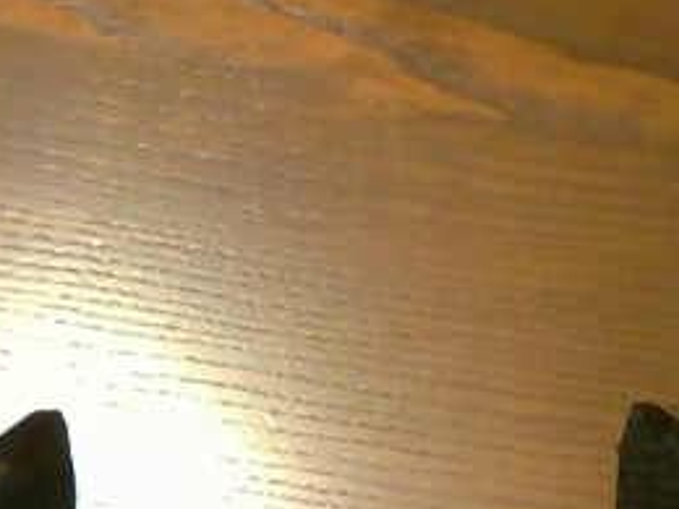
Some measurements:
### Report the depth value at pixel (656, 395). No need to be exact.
25 centimetres

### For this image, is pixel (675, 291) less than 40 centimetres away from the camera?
yep

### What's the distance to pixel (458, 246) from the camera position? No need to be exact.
24 centimetres

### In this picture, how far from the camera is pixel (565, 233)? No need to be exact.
24 centimetres

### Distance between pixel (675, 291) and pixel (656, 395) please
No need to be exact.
3 centimetres

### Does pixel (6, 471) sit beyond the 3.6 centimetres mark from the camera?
yep

